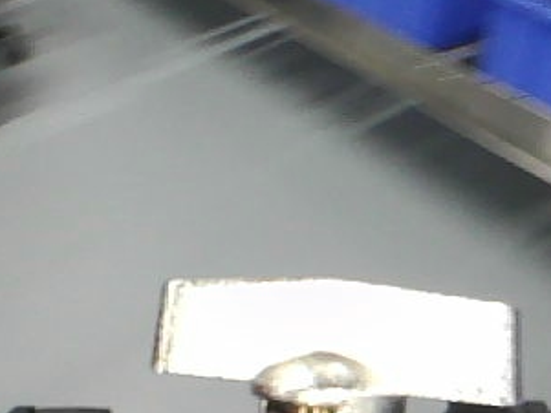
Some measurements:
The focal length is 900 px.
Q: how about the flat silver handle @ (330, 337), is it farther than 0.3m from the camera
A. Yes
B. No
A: B
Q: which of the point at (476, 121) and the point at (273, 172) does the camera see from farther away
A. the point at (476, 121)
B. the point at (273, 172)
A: B
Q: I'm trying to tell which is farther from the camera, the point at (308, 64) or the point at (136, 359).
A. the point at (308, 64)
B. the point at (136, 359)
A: A
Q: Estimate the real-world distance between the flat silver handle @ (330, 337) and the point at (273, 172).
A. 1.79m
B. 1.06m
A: A
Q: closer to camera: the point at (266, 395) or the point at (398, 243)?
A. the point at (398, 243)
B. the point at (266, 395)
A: B
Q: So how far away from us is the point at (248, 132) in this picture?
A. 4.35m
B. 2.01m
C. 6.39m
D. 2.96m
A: B
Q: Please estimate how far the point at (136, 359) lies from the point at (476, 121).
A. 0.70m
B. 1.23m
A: A
